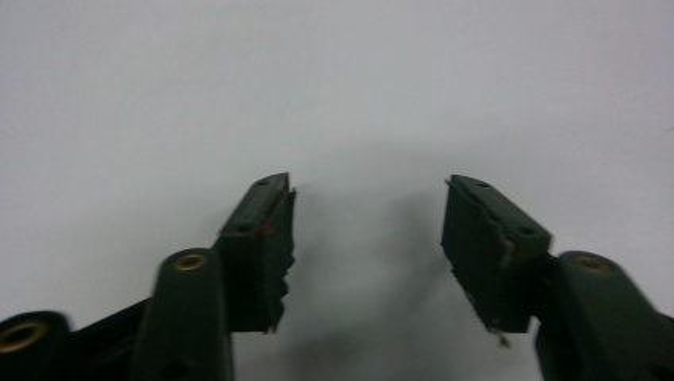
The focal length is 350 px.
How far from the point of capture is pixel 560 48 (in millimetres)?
154

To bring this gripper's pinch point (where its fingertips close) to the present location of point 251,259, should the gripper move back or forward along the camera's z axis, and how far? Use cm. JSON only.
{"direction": "back", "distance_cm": 3.7}

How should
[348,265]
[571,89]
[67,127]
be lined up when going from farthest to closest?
1. [67,127]
2. [571,89]
3. [348,265]

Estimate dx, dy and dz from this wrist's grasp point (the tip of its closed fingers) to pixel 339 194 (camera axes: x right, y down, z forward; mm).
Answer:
(-9, -1, 24)

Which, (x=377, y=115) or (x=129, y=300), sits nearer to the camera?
(x=129, y=300)

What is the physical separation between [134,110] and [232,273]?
0.443ft

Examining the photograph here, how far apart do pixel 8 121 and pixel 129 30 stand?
7.9cm

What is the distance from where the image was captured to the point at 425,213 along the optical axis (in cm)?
12.8

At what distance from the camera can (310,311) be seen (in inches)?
4.61

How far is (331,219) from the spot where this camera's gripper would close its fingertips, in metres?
0.03

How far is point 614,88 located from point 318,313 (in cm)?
14.9

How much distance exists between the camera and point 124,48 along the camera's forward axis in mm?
194

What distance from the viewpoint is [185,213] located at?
0.454 ft

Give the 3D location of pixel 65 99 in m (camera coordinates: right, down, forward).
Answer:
(-0.143, -0.048, 0.181)

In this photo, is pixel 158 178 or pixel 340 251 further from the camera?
pixel 158 178

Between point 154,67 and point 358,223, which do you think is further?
point 154,67

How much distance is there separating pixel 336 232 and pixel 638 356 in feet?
0.30

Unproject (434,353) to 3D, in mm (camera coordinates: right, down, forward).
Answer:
(30, 51, 107)

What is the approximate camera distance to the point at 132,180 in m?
0.15

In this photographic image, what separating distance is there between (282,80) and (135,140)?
7.4 centimetres

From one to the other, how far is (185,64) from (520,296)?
18.4 centimetres

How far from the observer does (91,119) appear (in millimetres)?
171

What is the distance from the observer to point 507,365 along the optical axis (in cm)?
10.3

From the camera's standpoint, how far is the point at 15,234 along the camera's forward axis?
0.14 m

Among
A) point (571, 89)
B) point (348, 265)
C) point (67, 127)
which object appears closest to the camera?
point (348, 265)

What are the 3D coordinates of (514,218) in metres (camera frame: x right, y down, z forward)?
(0.038, 0.006, 0.075)

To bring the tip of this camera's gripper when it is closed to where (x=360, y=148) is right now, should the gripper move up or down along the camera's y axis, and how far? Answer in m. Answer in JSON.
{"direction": "up", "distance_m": 0.020}
